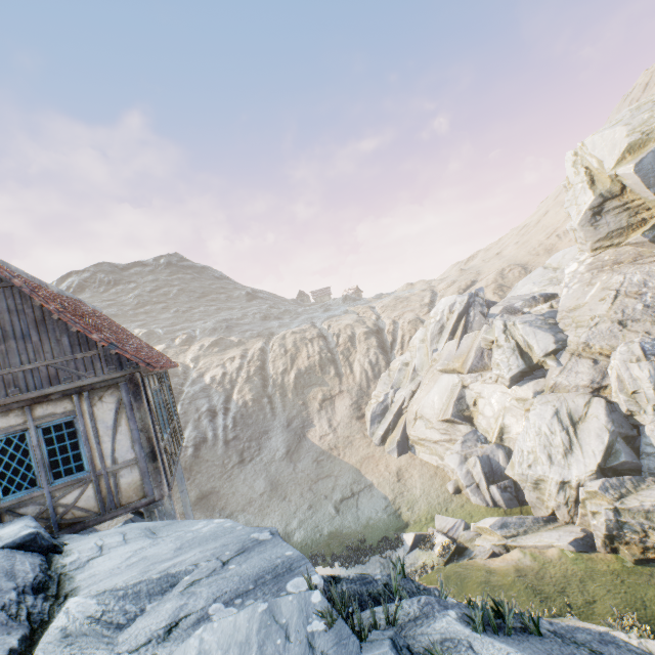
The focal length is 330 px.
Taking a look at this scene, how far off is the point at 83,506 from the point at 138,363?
323 cm

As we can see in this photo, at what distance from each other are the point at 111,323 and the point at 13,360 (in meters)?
4.68

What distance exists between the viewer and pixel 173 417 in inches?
465

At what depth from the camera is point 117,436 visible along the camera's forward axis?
24.6 feet

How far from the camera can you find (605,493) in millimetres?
13672

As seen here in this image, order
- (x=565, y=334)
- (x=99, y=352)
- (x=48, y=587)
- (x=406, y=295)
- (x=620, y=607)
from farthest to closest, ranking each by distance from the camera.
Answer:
(x=406, y=295), (x=565, y=334), (x=620, y=607), (x=99, y=352), (x=48, y=587)

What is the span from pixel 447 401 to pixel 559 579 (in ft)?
45.1

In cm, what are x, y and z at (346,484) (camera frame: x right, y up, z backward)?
(141, -1172, -2444)

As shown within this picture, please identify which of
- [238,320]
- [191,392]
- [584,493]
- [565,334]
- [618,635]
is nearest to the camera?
[618,635]

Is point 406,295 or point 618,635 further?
point 406,295

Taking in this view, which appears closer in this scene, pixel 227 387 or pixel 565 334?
pixel 565 334

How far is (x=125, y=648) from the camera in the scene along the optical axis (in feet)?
11.0

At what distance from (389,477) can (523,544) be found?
9.96 meters

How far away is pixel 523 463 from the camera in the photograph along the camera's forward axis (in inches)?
704

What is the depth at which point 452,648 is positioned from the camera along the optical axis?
264cm

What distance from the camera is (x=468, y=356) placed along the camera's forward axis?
88.8 feet

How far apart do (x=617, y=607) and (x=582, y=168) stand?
27.0 metres

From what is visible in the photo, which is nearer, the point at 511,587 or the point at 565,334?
the point at 511,587

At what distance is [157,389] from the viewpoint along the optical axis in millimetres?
9602

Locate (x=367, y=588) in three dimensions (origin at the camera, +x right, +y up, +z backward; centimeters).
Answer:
(49, -315, -394)

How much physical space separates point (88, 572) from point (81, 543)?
1.34 metres

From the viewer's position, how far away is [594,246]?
2378cm

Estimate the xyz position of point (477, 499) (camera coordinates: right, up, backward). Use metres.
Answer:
(8.78, -10.10, -19.19)
